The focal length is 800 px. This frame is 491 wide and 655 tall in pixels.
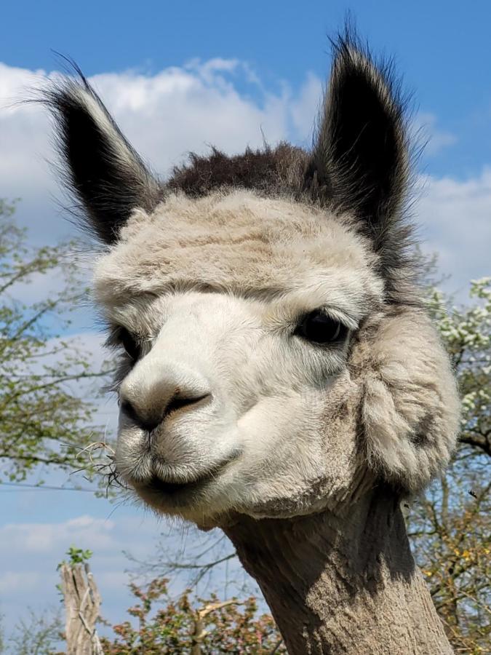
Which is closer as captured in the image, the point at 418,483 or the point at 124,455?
the point at 124,455

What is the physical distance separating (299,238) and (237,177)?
21.6 inches

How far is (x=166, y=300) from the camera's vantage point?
309 centimetres

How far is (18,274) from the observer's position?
770 inches

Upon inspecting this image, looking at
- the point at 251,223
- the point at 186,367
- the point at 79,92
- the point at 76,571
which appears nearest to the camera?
the point at 186,367

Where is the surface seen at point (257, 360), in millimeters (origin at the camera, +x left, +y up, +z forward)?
(-46, -123, 2945)

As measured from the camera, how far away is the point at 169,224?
3312mm

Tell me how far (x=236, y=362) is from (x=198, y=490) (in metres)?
0.48

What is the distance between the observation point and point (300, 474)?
2.94 meters

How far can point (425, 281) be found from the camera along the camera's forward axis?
3.72m

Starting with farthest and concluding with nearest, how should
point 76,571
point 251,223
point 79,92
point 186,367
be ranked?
point 76,571 → point 79,92 → point 251,223 → point 186,367

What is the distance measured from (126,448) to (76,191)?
182 centimetres

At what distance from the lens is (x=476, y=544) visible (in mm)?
9703

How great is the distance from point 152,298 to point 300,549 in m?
1.14

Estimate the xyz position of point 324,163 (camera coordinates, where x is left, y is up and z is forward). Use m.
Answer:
(-0.34, 0.72, 3.49)

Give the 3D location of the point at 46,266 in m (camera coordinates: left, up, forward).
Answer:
(4.97, 1.53, 19.83)

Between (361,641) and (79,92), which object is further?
(79,92)

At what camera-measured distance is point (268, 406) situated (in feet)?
9.61

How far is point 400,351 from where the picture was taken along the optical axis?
3.17 metres

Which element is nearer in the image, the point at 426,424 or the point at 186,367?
the point at 186,367

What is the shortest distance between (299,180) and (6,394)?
16803 millimetres

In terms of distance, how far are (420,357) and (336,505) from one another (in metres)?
0.68

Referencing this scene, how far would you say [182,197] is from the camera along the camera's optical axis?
3.50 m
